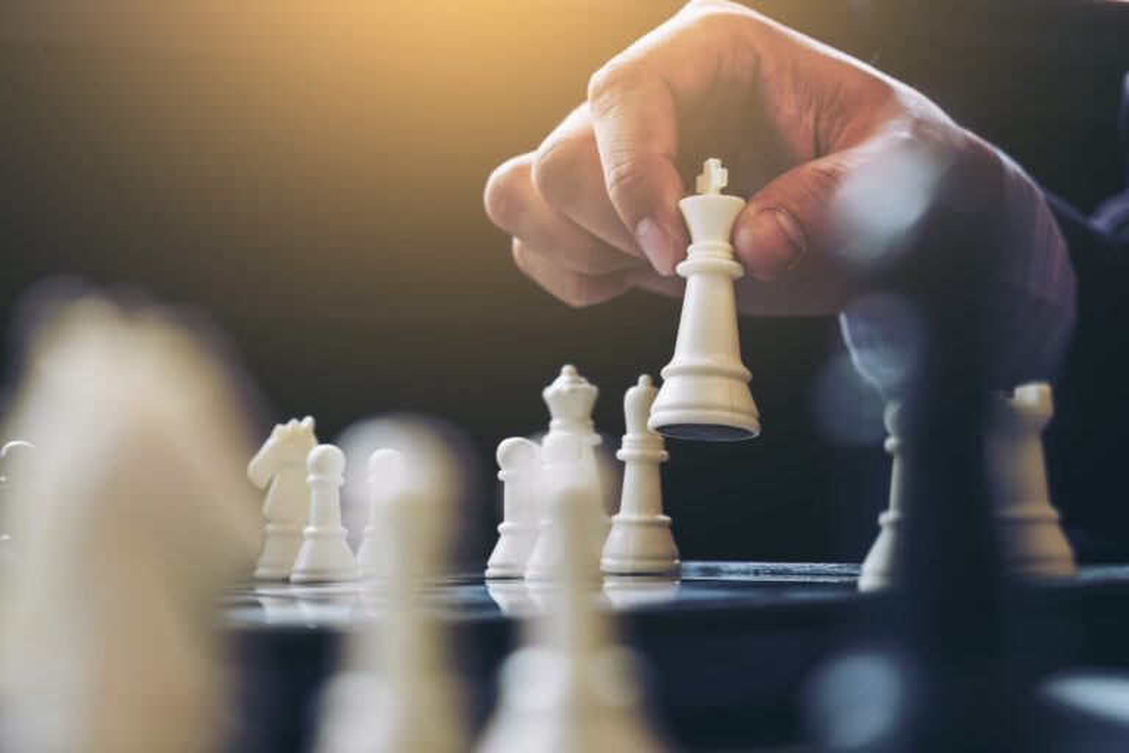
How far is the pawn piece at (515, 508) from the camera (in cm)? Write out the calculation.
Opposite edges: (522, 437), (508, 579)
True size ≈ 4.1 cm
Size in the image = √((522 - 508)² + (579 - 437)²) = 143 px
Focal length ≈ 2000 px
Distance = focal length × true size / size in the image = 2000 × 4.1 / 143 = 57.3 cm
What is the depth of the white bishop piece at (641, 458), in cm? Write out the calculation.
Opposite edges: (640, 376), (640, 576)
True size ≈ 5.8 cm
Size in the image = 576 - 376 = 200 px
Distance = focal length × true size / size in the image = 2000 × 5.8 / 200 = 58.0 cm
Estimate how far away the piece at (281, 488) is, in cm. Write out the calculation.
Opposite edges: (290, 420), (273, 581)
True size ≈ 4.3 cm
Size in the image = √((290 - 273)² + (581 - 420)²) = 162 px
Distance = focal length × true size / size in the image = 2000 × 4.3 / 162 = 53.1 cm
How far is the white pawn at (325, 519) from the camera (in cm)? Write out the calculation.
Opposite edges: (323, 444), (323, 583)
True size ≈ 4.1 cm
Size in the image = 583 - 444 = 139 px
Distance = focal length × true size / size in the image = 2000 × 4.1 / 139 = 59.0 cm
